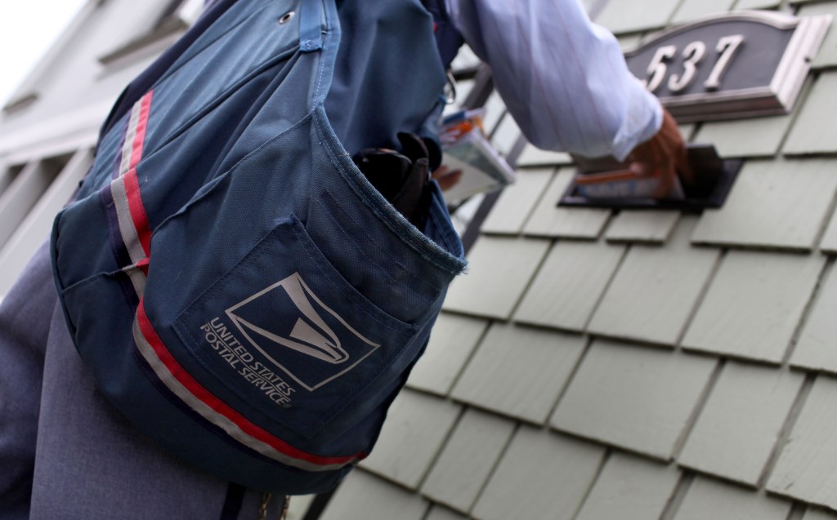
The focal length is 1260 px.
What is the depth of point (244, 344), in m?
1.221
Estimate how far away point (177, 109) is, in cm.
134.4
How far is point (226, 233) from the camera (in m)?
1.217
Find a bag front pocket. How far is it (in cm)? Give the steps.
Pixel: (289, 334)
Edge pixels: (193, 302), (388, 366)
Apparent size = √((388 − 193)² + (366 − 302)²) = 205 px
Real size ≈ 20.0 cm
Distance = focal length × real size ÷ apparent size = 1260 × 20.0 ÷ 205 = 122.9 cm
